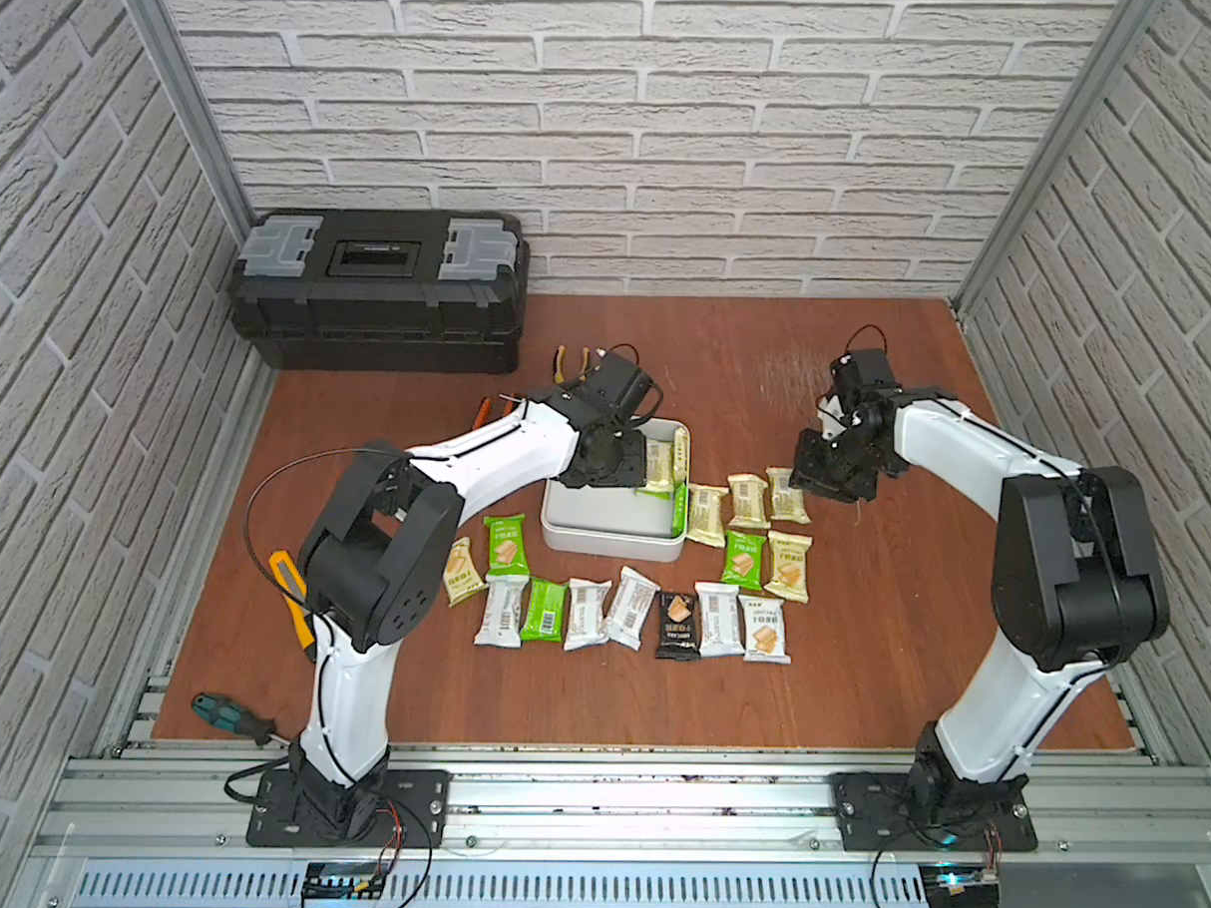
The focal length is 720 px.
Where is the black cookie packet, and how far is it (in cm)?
(677, 611), 87.6 cm
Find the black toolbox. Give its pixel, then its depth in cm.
(401, 291), 99.7 cm
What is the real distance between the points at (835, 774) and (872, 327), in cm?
49.5
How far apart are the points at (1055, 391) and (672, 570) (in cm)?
61.9
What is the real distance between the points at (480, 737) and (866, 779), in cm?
42.0
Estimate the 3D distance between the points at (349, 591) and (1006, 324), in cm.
109.6
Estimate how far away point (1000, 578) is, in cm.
53.9
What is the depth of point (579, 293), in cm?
126.2
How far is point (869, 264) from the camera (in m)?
1.220
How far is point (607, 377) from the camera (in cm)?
77.7
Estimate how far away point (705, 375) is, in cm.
113.5
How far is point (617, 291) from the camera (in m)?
1.257
